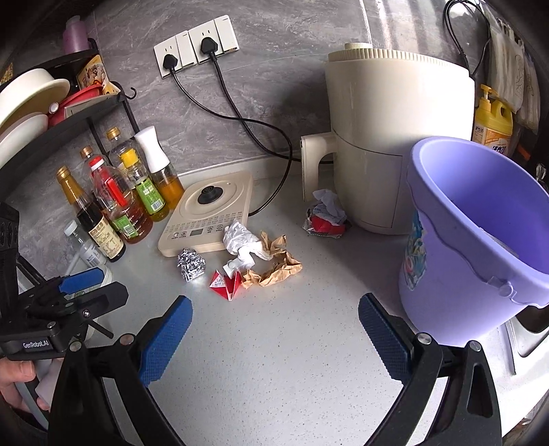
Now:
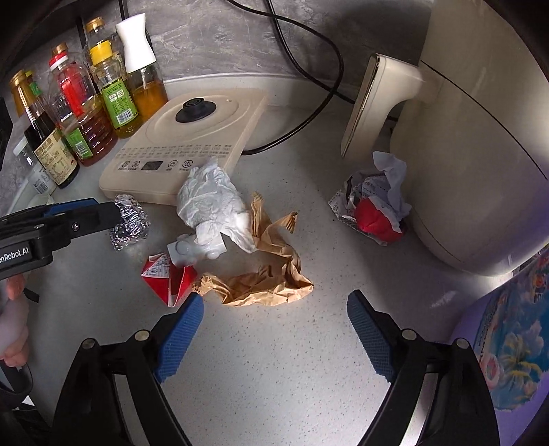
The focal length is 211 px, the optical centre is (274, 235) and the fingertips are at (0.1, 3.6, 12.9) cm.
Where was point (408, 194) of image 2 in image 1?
[346, 206]
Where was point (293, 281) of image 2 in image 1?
[290, 263]
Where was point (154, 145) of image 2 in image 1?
[191, 221]
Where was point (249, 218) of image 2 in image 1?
[262, 243]
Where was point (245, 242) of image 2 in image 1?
[263, 255]
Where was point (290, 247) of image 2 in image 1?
[285, 249]
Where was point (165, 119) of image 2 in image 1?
[190, 203]
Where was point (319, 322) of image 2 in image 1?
[312, 283]
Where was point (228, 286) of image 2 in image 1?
[259, 275]
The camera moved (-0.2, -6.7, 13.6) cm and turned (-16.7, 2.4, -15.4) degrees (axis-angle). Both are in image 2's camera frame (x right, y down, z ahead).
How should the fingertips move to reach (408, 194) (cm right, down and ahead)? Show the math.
Same point in image 1: (346, 206)
Lens distortion: too large to triangulate
Depth by eye ≈ 16.0 cm
Right of the camera ≈ 12.1 cm
Down from the camera ≈ -3.7 cm
From the fingertips = (right, down, depth) − fingertips = (12.1, -3.7, 16.0) − (0.1, 3.6, 12.9) = (12.0, -7.3, 3.1) cm
Would closing now pinch that exact spot? no
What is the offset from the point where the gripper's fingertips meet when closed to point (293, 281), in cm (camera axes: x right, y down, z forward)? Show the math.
Same point in image 1: (290, 263)
Lens distortion: small
With the camera's turn undone = (290, 263) rotated by (16.7, -2.4, 15.4) degrees = (281, 204)
Disparity in y = 204 − 281 = -77 px
Pixels from centre = 204 − 235 = -31 px
Depth = (focal length × move down − pixels from centre × move ahead) / disparity = (211 × (-6.7) − (-31) × 13.6) / (-77) = (-1413.7 − (-421.6)) / (-77) = -992.1 / (-77) = 12.9 cm
Right of the camera = (x − centre x) × depth / focal length = (293 − 274) × 12.9 / 211 = 1.2 cm
Down from the camera = (y − centre y) × depth / focal length = (281 − 235) × 12.9 / 211 = 2.8 cm
From the fingertips = (right, down, depth) − fingertips = (1.2, 2.8, 12.9) − (0.1, 3.6, 12.9) = (1.1, -0.8, 0.0) cm
Would closing now pinch that exact spot? yes
